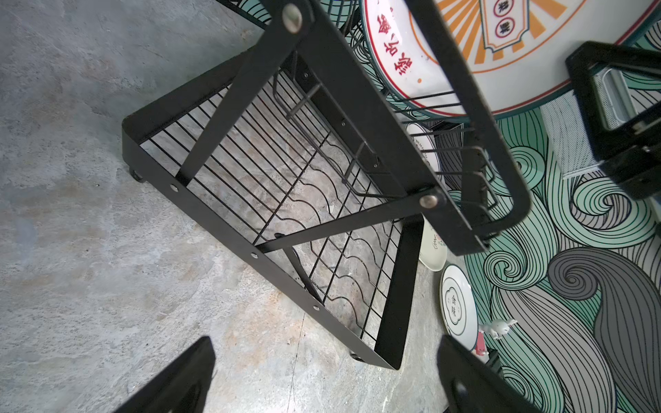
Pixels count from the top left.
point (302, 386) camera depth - 30 cm
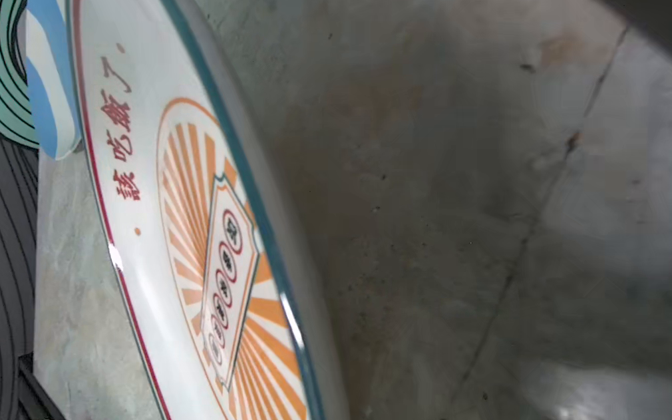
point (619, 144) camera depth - 9 cm
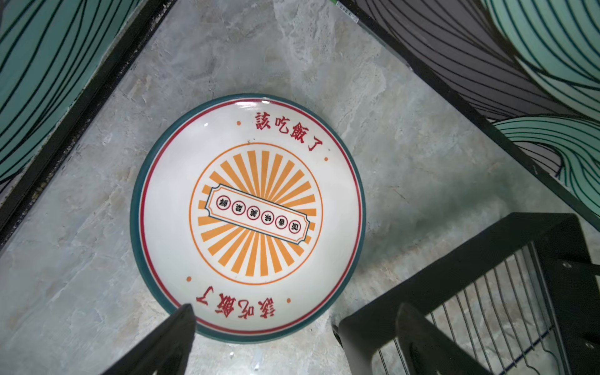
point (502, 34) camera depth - 23 cm
